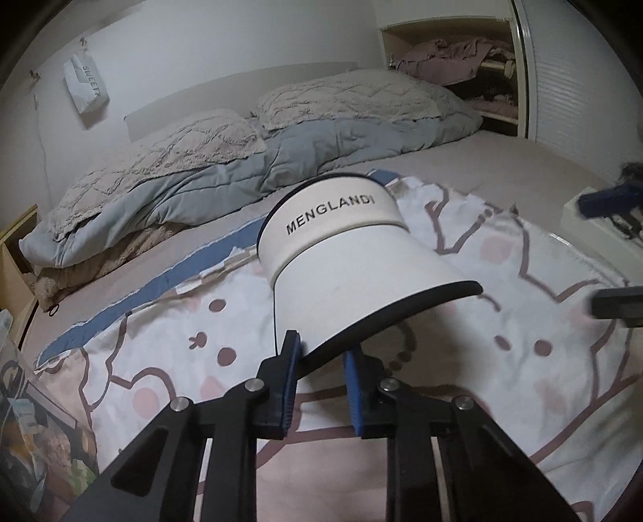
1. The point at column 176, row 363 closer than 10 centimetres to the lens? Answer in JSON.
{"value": false}
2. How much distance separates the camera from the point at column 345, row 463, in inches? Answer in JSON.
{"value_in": 5.7}
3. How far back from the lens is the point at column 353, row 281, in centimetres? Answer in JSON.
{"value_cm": 13.0}
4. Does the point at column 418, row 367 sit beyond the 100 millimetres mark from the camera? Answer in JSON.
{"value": true}
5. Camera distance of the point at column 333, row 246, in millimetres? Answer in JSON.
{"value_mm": 158}
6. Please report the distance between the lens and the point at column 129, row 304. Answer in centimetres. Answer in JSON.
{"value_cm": 33.8}
